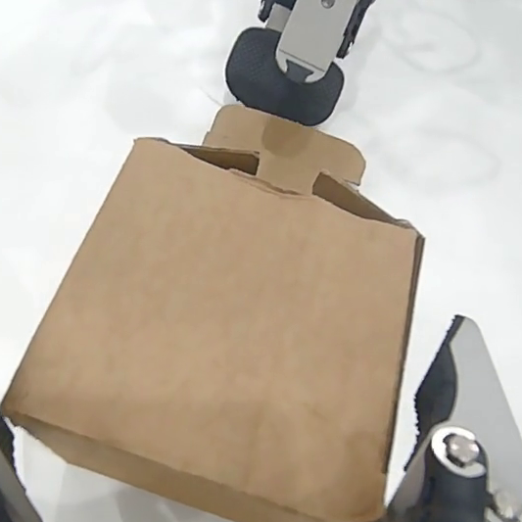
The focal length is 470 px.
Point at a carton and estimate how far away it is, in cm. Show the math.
Position in the image: (239, 335)
Edge pixels: (75, 254), (402, 371)
Span in the image = √((402 - 75)² + (371 - 254)²) = 347 px
Actual span ≈ 7.7 cm
Depth = focal length · actual span / span in the image = 470 · 7.7 / 347 = 10.4 cm
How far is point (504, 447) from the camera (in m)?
0.088
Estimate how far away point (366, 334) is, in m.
0.105
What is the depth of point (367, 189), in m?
0.233
